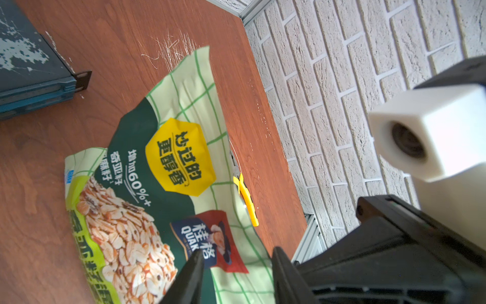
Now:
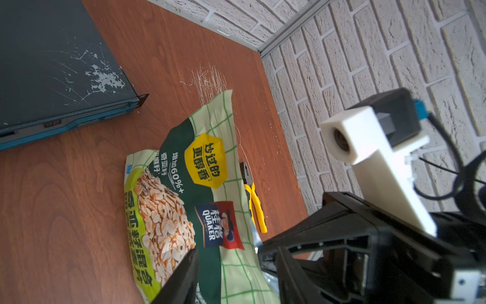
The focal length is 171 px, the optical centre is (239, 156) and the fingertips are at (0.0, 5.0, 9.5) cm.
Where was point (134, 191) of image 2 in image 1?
[78, 210]
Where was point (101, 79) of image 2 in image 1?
[3, 49]
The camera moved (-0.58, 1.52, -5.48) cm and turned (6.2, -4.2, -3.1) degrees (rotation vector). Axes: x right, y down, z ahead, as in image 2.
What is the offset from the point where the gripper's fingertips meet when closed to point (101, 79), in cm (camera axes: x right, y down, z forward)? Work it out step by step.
Same point in image 1: (3, 49)
Lens distortion: small
Corrected for the turn = (3, 49) rotated by (-6.2, 4.2, 3.1) degrees = (52, 71)
Shift in x = 52 − 101 = -49 px
Pixels from centre = 52 − 239 = -187 px
Depth = (focal length × move right − pixels from centre × move ahead) ÷ shift = (171 × (-0.58) − (-187) × (-5.48)) ÷ (-49) = (-99.18 − 1024.76) ÷ (-49) = -1123.94 ÷ (-49) = 22.9 cm
Right of the camera ≈ -18.5 cm
Down from the camera ≈ -9.8 cm
From the fingertips = (right, down, depth) − fingertips = (-18.5, -9.8, 22.9) − (0.0, 5.0, 9.5) = (-18.5, -14.8, 13.4) cm
Would the fingertips close on that exact spot? no
